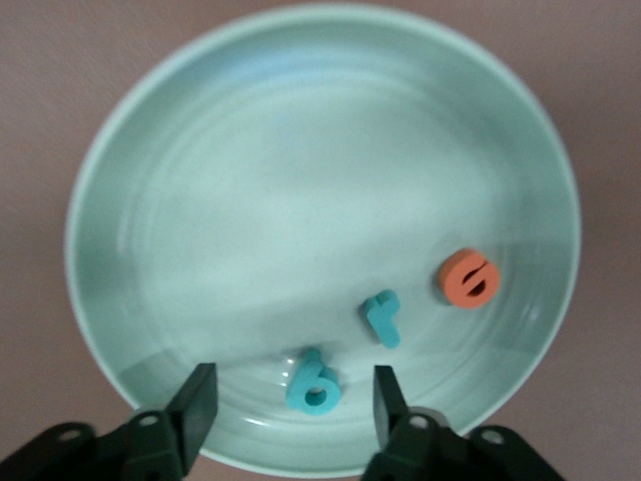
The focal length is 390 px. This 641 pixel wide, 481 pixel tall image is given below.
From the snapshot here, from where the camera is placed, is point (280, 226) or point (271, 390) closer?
point (280, 226)

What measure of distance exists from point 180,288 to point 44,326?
0.07m

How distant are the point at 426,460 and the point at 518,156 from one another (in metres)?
0.12

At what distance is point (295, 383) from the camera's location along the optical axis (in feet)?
0.61

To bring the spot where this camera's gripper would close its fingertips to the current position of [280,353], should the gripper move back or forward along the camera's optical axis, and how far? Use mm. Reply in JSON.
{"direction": "forward", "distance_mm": 22}

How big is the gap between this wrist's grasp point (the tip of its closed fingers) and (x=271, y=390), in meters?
0.04

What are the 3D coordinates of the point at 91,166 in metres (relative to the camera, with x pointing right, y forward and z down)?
(-0.077, 0.128, -0.025)

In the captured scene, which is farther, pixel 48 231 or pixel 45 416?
pixel 45 416

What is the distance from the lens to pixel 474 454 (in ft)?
0.34

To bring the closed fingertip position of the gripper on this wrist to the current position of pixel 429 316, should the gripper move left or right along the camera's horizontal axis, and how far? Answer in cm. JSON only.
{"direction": "right", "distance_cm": 6.2}

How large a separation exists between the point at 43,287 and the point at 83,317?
42 mm

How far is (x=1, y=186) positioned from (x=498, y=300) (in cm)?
21.8

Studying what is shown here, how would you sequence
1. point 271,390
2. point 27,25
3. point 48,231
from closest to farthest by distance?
point 27,25 < point 48,231 < point 271,390

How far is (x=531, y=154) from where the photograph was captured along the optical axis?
0.15 meters

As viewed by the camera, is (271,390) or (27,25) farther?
(271,390)

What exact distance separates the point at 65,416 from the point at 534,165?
0.25m

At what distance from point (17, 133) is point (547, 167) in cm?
20.3

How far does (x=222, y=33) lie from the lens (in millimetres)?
117

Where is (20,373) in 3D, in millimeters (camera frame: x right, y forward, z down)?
(-146, 185, 63)

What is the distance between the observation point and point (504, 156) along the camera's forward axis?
153 millimetres

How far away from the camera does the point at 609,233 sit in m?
0.18

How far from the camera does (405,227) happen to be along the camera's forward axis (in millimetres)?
169

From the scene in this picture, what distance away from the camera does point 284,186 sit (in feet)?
0.52

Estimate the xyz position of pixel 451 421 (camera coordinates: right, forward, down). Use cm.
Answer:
(6.2, 18.7, 8.7)

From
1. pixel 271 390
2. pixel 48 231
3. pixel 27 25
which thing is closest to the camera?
pixel 27 25

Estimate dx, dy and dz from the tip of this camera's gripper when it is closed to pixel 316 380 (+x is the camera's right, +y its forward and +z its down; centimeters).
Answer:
(0.8, 2.2, 0.7)

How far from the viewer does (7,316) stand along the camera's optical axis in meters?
0.17
